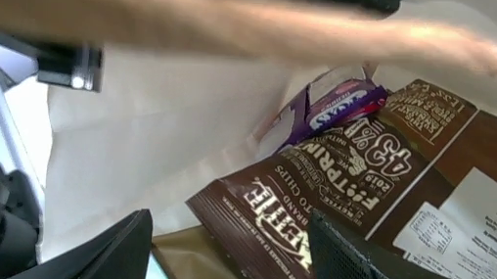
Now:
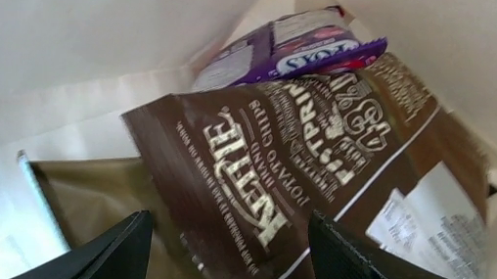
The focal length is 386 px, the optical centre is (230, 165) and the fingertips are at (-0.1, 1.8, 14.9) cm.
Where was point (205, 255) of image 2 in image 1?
out of view
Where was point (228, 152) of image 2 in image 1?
[265, 207]
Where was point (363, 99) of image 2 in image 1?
[378, 136]
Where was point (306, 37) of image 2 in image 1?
[330, 95]
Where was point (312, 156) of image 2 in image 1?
[339, 194]
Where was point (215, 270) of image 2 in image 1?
out of view
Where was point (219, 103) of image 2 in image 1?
[251, 175]
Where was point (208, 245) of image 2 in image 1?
[262, 275]
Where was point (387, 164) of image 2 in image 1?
[415, 183]
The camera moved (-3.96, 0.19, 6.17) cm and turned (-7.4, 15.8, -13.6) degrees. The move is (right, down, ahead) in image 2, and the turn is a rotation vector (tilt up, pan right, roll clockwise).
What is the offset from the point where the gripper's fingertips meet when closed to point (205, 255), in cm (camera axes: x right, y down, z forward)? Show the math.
Match in image 1: out of view, so can't triangulate
Depth by eye: about 13.8 cm
Right of the camera = (x - centre x) * depth / focal length = (205 - 230) * 13.8 / 386 = -0.9 cm
Down from the camera = (y - centre y) * depth / focal length = (255 - 165) * 13.8 / 386 = 3.2 cm
From the fingertips = (right, down, depth) - fingertips = (-0.9, 3.2, 13.8) - (-0.1, 1.8, 14.9) = (-0.8, 1.4, -1.1) cm
Is that point where the fingertips would close? yes
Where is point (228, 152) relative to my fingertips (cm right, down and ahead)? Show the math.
Match in image 1: (265, 207)
Lens distortion: small
Corrected for the turn = (265, 207) rotated by (7.4, -15.8, 13.6) degrees = (154, 152)
Shift in x = 154 - 228 = -74 px
Pixels from centre = 154 - 230 = -76 px
Depth = (focal length * move right - pixels from centre * move ahead) / shift = (386 * (-3.96) - (-76) * 6.17) / (-74) = (-1528.56 - (-468.92)) / (-74) = -1059.64 / (-74) = 14.3 cm
Right of the camera = (x - centre x) * depth / focal length = (228 - 230) * 14.3 / 386 = -0.1 cm
Down from the camera = (y - centre y) * depth / focal length = (152 - 165) * 14.3 / 386 = -0.5 cm
From the fingertips = (right, down, depth) - fingertips = (-0.1, -0.5, 14.3) - (-0.1, 1.8, 14.9) = (0.0, -2.3, -0.6) cm
Is that point where the fingertips would close? no
